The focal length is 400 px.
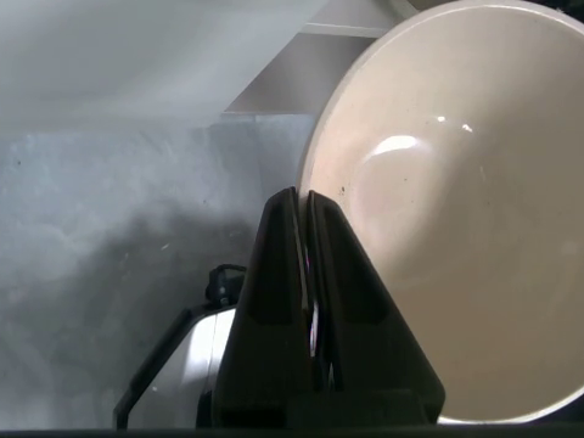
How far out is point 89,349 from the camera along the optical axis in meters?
0.674

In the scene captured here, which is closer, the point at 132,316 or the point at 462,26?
the point at 462,26

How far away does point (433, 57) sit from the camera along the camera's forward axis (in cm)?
14.4

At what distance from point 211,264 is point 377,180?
0.615 metres

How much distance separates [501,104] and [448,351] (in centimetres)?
10.3

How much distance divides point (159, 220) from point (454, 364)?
62.7 cm

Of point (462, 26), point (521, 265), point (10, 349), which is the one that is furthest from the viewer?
point (10, 349)

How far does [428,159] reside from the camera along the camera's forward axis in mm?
179

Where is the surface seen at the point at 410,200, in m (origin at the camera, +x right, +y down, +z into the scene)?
(0.053, -0.008, 0.180)

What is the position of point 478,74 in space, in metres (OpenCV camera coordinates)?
(0.071, -0.055, 0.154)

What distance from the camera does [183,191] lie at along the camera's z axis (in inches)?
28.19

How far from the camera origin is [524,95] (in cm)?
15.8

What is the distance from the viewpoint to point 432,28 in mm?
130

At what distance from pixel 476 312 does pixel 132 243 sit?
630mm

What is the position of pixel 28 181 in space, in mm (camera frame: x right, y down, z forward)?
(-424, -60, 609)

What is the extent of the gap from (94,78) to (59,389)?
58.0 centimetres

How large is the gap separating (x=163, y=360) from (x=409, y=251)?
1.357 ft

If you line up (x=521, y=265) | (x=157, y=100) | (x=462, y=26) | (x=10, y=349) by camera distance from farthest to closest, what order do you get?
(x=10, y=349) → (x=157, y=100) → (x=521, y=265) → (x=462, y=26)

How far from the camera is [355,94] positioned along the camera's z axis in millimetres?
134

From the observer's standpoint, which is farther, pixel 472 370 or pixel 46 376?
pixel 46 376

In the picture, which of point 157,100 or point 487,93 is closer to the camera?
point 487,93

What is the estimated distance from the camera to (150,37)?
28.6 cm

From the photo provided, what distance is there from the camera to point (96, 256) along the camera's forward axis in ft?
2.176
